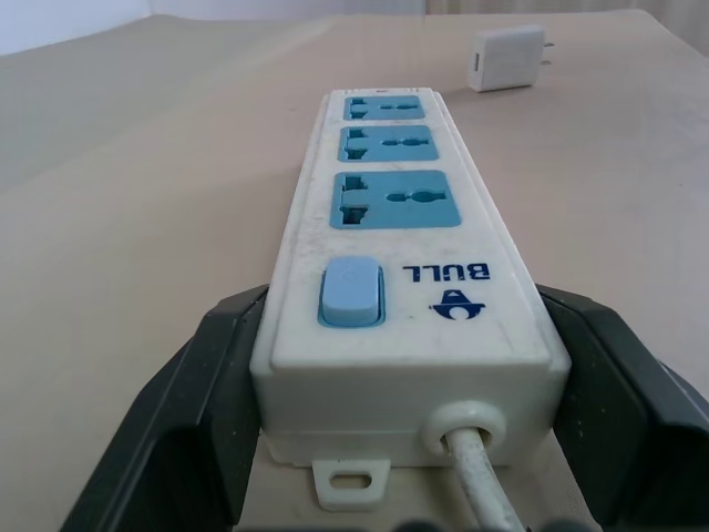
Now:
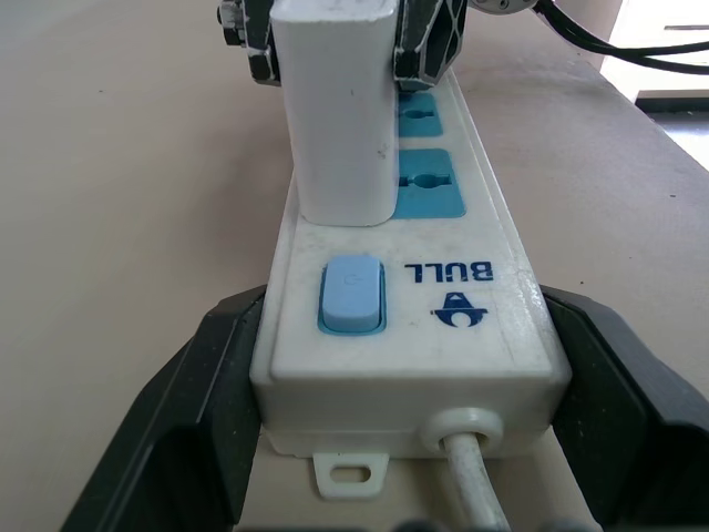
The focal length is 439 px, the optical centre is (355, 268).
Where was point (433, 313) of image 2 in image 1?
moved
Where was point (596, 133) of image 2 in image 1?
out of view
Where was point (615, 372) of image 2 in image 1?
on the gripper
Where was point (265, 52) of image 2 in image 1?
moved
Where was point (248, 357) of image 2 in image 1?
on the gripper
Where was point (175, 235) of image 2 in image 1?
hidden
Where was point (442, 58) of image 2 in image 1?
moved
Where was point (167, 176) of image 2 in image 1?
hidden
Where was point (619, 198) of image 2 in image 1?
out of view
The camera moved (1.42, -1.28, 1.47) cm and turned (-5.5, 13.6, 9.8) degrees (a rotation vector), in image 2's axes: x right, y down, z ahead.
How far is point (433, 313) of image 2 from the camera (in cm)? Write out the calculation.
Same point in image 1: it moved, so can't triangulate
Depth ~ 8.6 cm
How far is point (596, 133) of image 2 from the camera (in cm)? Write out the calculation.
Same point in image 1: out of view, so can't triangulate
Depth ~ 20.2 cm
